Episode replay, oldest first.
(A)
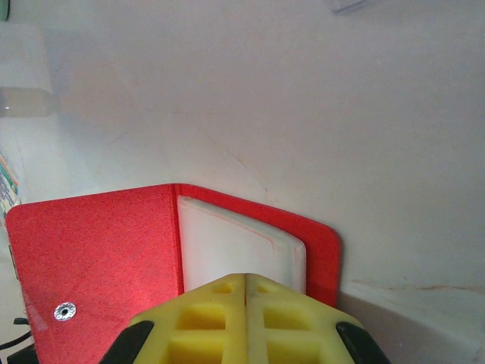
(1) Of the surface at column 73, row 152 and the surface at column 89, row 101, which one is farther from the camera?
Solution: The surface at column 73, row 152
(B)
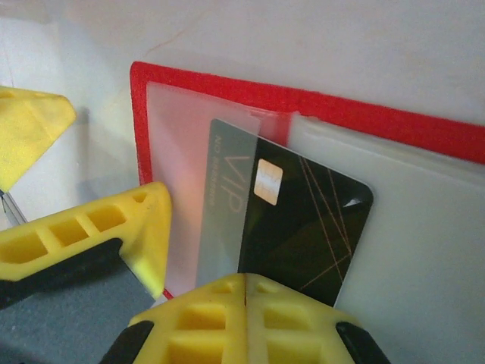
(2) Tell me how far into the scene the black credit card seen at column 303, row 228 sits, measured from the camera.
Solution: Approx. 8.4 cm
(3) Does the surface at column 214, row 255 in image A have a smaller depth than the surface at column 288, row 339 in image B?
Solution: No
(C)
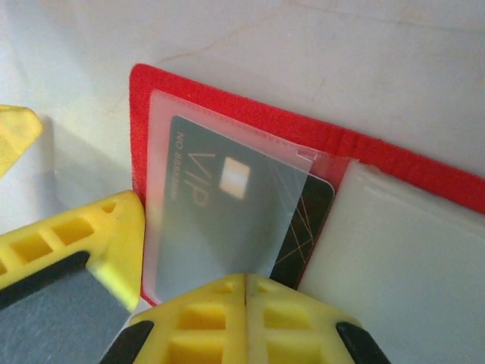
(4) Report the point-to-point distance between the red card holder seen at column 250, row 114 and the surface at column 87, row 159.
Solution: Approx. 10.9 cm
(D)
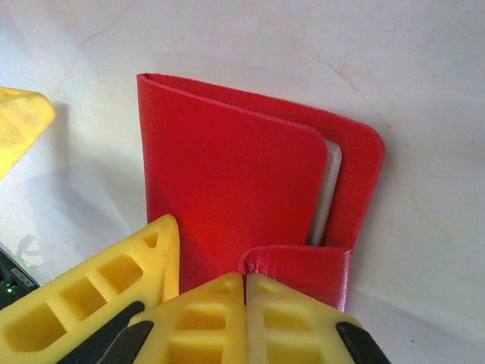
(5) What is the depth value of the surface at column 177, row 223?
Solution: Approx. 11.9 cm
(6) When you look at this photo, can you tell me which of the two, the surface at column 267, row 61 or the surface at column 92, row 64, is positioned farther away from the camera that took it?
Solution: The surface at column 92, row 64
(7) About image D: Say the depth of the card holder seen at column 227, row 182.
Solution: Approx. 9.6 cm
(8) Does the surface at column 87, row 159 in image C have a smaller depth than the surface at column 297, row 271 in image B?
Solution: No
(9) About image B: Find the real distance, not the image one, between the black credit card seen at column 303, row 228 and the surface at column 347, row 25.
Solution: Approx. 5.1 cm
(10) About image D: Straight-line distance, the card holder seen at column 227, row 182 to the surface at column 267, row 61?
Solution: Approx. 3.8 cm
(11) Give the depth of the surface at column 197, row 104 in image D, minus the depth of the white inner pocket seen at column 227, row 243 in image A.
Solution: -3.8 cm
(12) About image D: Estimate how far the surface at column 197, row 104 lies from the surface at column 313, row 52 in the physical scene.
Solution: Approx. 3.7 cm
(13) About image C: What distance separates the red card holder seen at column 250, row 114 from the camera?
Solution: Approx. 8.5 cm
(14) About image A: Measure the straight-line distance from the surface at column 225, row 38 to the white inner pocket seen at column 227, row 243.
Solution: Approx. 8.5 cm
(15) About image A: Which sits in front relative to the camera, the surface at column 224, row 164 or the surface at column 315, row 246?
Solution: The surface at column 315, row 246
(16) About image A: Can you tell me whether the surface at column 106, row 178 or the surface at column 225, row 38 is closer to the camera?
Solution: The surface at column 225, row 38
